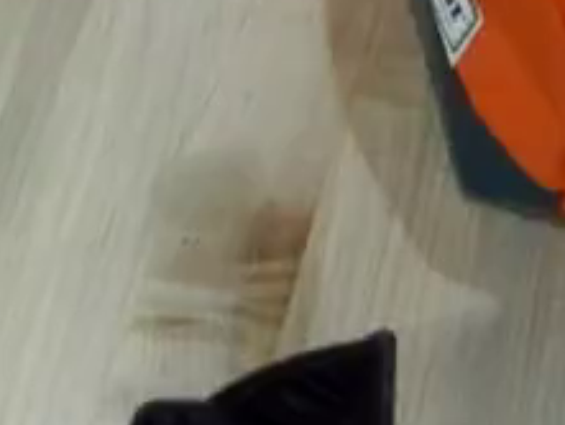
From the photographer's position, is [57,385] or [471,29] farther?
[57,385]

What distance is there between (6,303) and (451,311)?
0.14m

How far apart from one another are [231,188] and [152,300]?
4.3cm

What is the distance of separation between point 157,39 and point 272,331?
106 millimetres

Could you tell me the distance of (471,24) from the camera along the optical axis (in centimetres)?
25.4

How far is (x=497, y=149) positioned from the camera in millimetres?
278

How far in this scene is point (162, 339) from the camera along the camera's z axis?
0.938ft

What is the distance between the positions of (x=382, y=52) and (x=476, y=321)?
0.310ft

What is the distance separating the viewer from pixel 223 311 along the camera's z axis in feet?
0.94

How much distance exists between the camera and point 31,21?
32.8cm

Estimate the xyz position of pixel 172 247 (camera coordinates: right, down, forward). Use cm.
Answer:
(-3.3, 1.1, 29.5)

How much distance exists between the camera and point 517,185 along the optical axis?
0.917 feet

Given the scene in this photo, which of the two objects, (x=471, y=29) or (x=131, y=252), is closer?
(x=471, y=29)

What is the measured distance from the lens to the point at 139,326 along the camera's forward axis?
288 millimetres

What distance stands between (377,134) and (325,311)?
6.0cm

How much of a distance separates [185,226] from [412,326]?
0.08m

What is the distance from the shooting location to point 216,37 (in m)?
0.32

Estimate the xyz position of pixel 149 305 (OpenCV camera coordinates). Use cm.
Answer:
(-4.0, 2.9, 29.0)

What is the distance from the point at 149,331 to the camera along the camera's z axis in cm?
28.7

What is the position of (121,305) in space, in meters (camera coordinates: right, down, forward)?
(-0.049, 0.029, 0.291)
